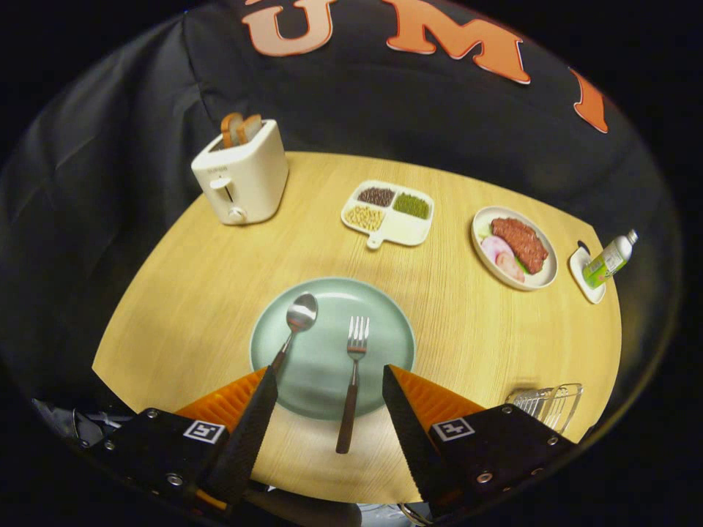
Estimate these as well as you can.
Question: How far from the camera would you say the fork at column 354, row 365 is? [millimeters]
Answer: ~278 mm

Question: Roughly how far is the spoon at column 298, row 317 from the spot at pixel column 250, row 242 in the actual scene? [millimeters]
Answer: ~203 mm

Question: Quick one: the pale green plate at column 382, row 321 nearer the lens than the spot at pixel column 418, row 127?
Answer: yes

